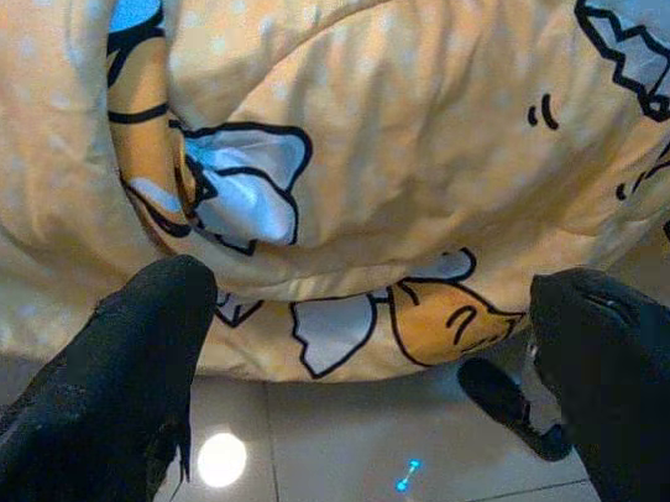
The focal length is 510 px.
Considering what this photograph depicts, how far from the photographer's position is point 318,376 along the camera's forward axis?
0.54 m

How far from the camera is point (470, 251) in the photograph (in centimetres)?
50.4

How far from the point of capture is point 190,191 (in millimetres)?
317

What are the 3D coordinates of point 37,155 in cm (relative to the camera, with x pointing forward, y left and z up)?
(28.6, 17.0, 5.5)

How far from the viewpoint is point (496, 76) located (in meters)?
0.32

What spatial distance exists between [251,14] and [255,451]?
2.062ft

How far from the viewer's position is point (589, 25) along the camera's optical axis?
0.31 meters

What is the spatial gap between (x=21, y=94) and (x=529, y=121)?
30.8 cm

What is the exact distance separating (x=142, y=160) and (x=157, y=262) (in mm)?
224

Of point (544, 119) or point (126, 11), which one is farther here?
point (544, 119)

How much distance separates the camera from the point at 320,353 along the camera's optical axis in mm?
530

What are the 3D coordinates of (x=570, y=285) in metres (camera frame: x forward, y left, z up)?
(0.092, -0.043, -0.006)

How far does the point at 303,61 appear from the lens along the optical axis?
0.29 meters

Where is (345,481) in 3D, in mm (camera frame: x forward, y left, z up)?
(721, -15, -328)

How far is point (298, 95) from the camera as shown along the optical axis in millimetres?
304

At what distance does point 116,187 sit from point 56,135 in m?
0.04

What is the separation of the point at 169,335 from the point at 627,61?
0.36 m

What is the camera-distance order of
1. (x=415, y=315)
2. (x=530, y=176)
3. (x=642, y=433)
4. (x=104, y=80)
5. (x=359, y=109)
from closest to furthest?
(x=642, y=433)
(x=104, y=80)
(x=359, y=109)
(x=530, y=176)
(x=415, y=315)

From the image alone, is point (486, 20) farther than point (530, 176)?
No

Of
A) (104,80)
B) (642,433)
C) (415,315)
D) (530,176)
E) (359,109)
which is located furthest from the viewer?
(415,315)

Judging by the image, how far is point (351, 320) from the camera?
0.53 metres

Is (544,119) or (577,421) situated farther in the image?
(544,119)

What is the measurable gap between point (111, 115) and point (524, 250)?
0.35 meters
